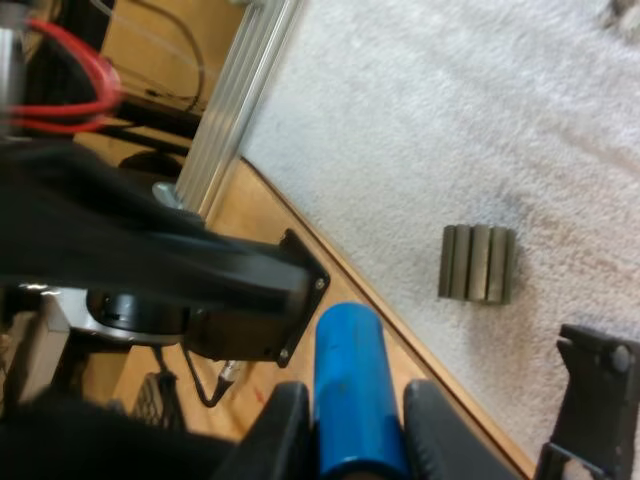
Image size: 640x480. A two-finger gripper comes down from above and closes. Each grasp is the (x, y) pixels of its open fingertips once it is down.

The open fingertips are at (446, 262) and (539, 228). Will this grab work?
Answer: Yes

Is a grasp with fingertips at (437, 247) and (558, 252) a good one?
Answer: Yes

